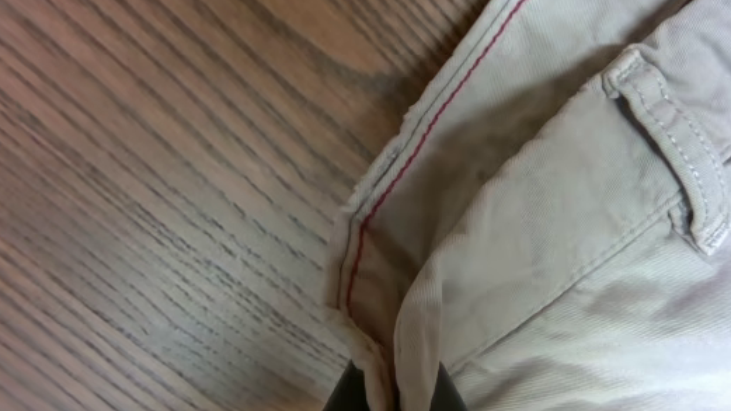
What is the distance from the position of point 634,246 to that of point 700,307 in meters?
0.03

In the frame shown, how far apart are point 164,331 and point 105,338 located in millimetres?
20

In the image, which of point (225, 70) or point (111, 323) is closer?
point (225, 70)

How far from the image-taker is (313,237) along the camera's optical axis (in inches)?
5.57

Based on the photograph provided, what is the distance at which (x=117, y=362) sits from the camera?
155mm

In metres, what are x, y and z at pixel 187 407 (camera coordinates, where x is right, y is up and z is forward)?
(-0.061, -0.069, 0.158)

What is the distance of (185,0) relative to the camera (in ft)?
0.42

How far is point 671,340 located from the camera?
0.14 m

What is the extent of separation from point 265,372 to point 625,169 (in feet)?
0.43

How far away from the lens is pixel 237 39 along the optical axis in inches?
5.07

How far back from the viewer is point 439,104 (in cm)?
13.0

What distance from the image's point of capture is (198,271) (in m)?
0.15

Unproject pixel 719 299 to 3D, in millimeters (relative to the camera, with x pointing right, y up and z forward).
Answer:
(114, -30, 136)

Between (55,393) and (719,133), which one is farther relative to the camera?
(55,393)

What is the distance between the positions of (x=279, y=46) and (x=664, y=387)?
16.7 centimetres

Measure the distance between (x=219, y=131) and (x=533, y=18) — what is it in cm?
9.4

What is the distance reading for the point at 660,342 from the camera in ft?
0.46

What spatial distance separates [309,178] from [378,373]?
0.227 ft

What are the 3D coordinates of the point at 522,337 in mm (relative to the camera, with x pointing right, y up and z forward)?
(51, -42, 142)

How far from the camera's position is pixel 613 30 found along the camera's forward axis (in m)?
0.12

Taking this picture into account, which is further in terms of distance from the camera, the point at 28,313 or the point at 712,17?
the point at 28,313
